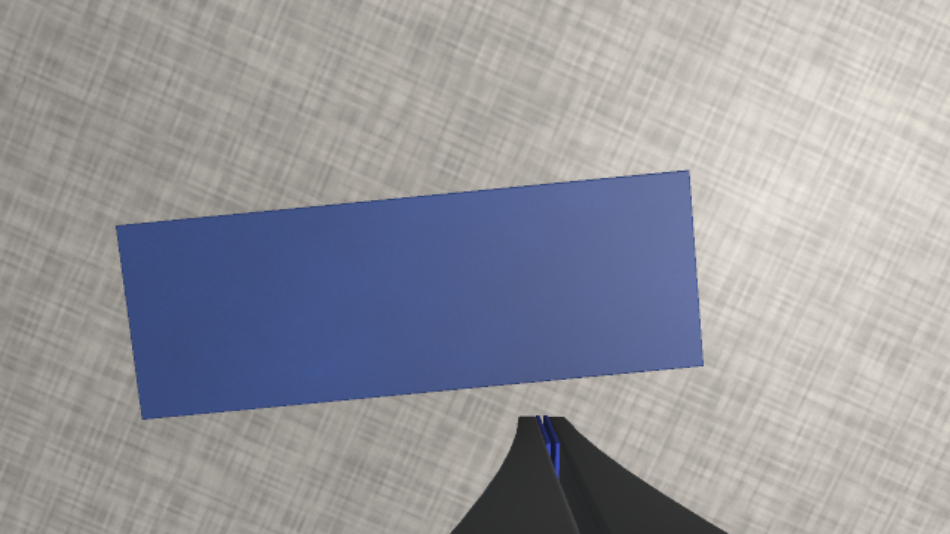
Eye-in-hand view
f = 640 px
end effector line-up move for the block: 3.1 centimeters left, 3.8 centimeters up
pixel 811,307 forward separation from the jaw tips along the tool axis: 1.2 centimeters
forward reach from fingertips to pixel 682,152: 1.2 centimeters
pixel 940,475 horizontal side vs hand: Right
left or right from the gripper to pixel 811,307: Right
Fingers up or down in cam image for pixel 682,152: Up
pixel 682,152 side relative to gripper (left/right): Right
